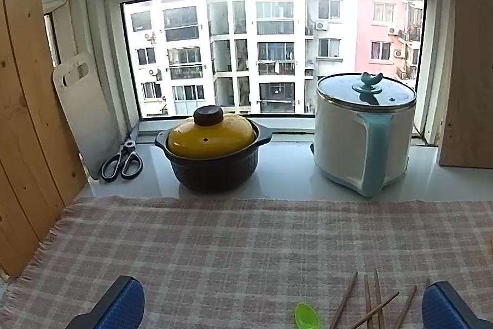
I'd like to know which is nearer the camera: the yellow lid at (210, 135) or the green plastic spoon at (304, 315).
The green plastic spoon.

